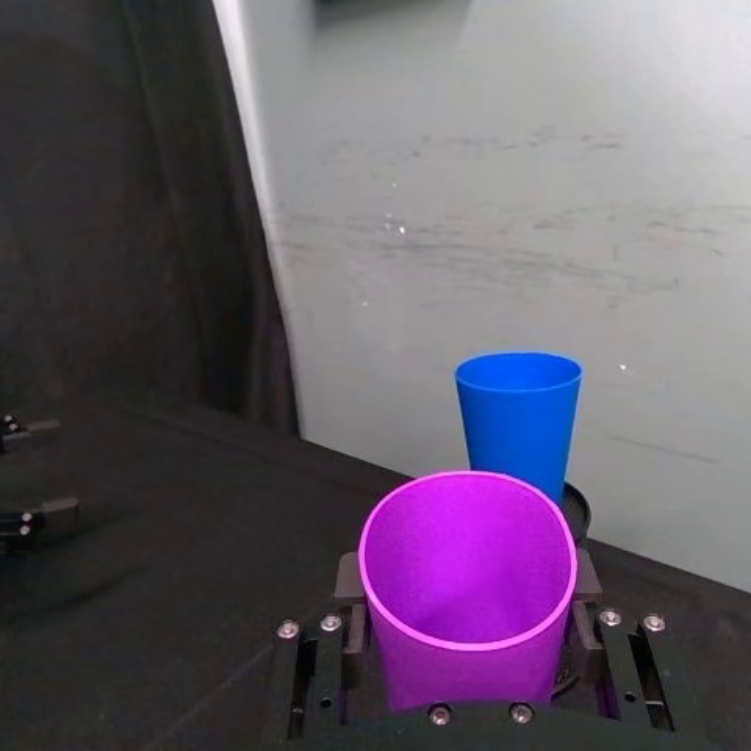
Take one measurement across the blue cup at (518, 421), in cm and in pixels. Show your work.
Physical span ≈ 5.4 cm
Edges: (462, 412), (571, 430)
Apparent span = √((571 - 462)² + (430 - 412)²) = 110 px
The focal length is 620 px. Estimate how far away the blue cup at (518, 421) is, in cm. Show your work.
Distance from the camera = focal length · physical span / apparent span = 620 · 5.4 / 110 = 30.4 cm
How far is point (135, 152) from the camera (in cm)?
85.3
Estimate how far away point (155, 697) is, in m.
0.350
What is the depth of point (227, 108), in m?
0.945
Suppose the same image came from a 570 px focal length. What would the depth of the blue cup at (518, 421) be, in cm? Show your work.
Distance from the camera = focal length · physical span / apparent span = 570 · 5.4 / 110 = 28.0 cm
